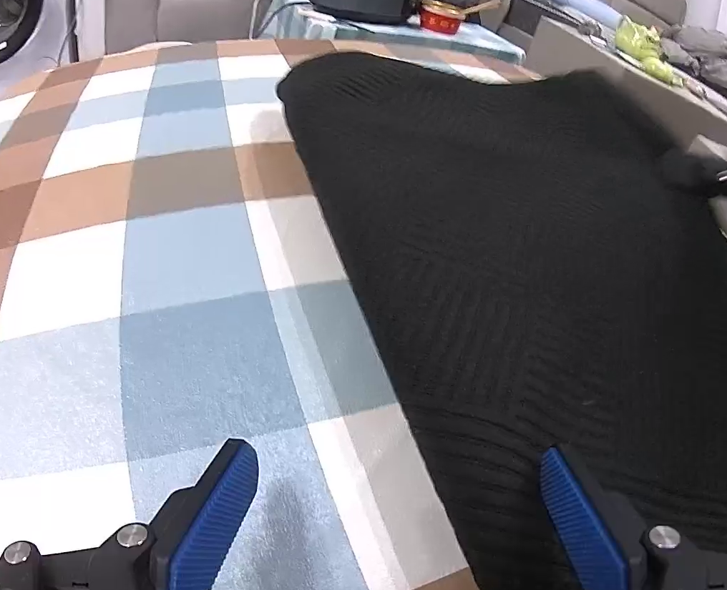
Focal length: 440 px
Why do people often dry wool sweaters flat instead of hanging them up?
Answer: Hanging a wet wool sweater can stretch it out of shape.
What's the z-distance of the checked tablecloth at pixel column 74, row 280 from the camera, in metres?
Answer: 0.20
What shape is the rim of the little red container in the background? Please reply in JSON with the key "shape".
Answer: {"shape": "round"}
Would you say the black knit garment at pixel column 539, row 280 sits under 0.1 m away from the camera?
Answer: No.
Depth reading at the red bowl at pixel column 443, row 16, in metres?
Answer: 1.05
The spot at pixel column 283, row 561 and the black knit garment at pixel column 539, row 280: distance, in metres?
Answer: 0.17
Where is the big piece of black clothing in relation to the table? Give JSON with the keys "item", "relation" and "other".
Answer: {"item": "black clothing", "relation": "on", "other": "table"}
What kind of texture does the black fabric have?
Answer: Ribbed knit lines
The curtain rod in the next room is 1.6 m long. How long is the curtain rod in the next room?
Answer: 1.6 m
